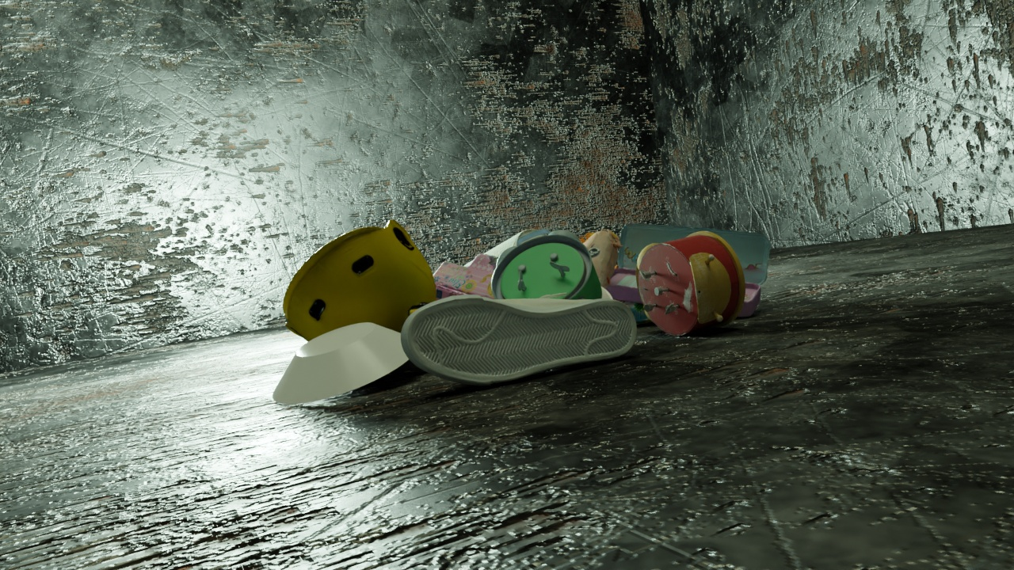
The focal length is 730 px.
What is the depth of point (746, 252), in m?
0.980
